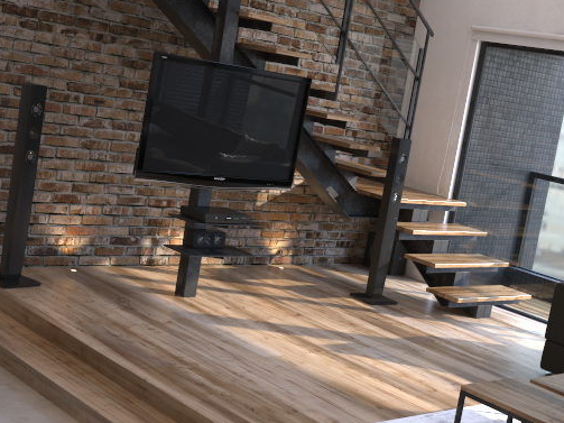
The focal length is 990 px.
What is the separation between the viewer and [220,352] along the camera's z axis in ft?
17.7

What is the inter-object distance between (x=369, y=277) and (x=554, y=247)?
1446 millimetres

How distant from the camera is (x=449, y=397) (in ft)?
17.1

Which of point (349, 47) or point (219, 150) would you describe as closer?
point (219, 150)

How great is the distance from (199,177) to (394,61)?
176 cm

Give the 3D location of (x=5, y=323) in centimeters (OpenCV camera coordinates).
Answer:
(-153, 62, 567)

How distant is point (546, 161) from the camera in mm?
7463

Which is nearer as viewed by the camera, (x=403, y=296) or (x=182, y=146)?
(x=182, y=146)

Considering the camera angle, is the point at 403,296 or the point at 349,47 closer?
the point at 349,47

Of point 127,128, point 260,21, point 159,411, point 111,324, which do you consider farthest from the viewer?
point 127,128

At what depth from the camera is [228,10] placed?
6.22 m

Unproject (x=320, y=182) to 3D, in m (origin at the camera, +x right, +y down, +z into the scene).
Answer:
(0.29, -0.22, 7.38)

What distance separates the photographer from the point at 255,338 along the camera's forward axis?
18.9 ft

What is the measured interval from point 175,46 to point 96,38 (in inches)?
23.6

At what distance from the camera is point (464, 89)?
8013 millimetres

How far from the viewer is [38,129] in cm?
605

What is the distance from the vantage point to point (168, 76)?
5.87 meters

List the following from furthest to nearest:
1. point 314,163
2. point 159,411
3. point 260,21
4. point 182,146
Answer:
point 314,163 > point 260,21 > point 182,146 > point 159,411

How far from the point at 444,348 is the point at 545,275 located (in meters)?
1.62

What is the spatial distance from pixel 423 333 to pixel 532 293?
4.73 feet

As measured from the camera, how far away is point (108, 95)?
22.1 feet

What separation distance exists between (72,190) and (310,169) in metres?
1.69

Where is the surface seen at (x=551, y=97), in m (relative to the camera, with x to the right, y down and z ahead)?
(2.05, -0.87, 7.45)
